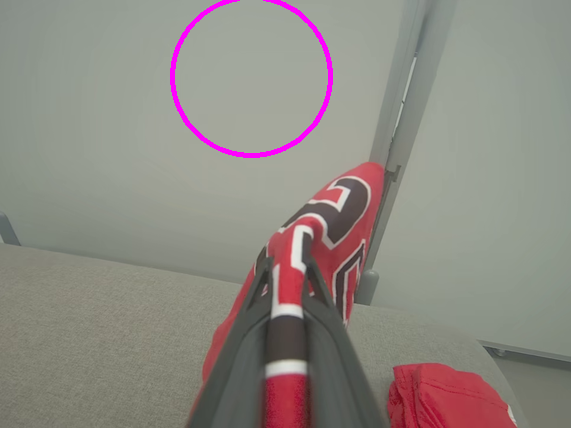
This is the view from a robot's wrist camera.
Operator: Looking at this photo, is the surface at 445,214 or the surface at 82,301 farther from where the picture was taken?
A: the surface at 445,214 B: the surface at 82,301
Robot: A
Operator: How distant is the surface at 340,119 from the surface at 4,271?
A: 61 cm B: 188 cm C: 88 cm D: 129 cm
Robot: A
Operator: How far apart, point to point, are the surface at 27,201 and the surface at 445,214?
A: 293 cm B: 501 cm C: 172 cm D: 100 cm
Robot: D
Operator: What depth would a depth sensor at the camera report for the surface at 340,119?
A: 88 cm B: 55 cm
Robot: B
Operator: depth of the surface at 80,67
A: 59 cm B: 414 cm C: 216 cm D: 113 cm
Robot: A
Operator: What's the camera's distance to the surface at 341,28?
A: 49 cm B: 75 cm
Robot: A
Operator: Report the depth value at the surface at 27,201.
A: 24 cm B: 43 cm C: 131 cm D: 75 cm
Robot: D
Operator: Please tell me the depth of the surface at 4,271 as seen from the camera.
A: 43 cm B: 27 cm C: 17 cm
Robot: A
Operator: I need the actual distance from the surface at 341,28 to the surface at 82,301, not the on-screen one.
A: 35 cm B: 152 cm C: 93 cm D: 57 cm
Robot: D
